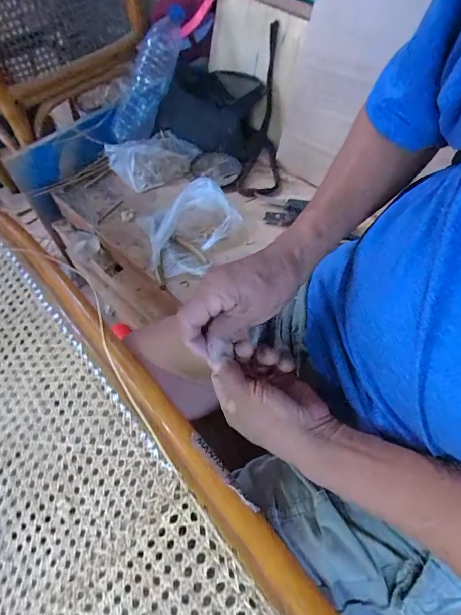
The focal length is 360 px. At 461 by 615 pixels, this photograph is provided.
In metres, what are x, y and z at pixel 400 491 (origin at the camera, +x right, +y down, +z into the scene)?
(0.122, 0.132, 0.260)

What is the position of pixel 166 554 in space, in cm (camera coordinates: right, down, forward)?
(-5.6, 21.6, 31.7)

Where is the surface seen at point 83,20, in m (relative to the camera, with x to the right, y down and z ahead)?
(-0.377, -0.732, 0.923)

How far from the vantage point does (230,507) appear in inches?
12.61

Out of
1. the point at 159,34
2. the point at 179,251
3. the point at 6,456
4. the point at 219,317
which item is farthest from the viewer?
the point at 159,34

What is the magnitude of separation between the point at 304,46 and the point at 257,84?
11.4cm

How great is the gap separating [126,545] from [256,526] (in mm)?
121

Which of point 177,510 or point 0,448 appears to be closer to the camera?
point 177,510

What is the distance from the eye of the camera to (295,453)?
11.27 inches

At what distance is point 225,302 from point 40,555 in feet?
1.01

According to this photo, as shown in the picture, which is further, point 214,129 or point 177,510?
point 214,129

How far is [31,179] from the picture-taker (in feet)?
2.32

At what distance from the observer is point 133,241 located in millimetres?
652

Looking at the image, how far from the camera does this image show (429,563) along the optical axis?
0.28 metres

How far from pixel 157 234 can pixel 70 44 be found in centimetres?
74.1

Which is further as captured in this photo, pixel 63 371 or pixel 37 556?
pixel 63 371

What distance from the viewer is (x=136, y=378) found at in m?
0.39

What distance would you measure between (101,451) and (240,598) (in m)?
0.18

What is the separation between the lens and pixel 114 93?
106.9cm

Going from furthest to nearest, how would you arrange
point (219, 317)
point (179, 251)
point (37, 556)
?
1. point (179, 251)
2. point (37, 556)
3. point (219, 317)

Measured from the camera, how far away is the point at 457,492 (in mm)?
251

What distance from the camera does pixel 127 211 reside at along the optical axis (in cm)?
69.1

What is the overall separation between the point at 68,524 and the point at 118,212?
0.53 metres
